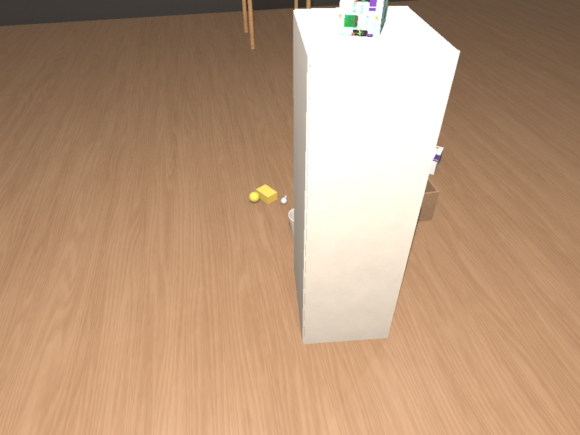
distance camera to the block at x=267, y=193	1.48m
distance from the block at x=267, y=193 to the spot at pixel x=473, y=164	0.86m
distant one of the spot at pixel x=32, y=102, the spot at pixel x=421, y=211	The spot at pixel x=32, y=102
the spot at pixel x=473, y=164 depth (from camera)	1.68m
the spot at pixel x=127, y=151 z-depth	1.78m
the spot at pixel x=83, y=216 distance from viewpoint	1.45m
Euclidean the spot at pixel x=273, y=80–the spot at pixel x=127, y=151	0.98m
larger camera distance the spot at pixel x=273, y=80 or the spot at pixel x=515, y=317	The spot at pixel x=273, y=80
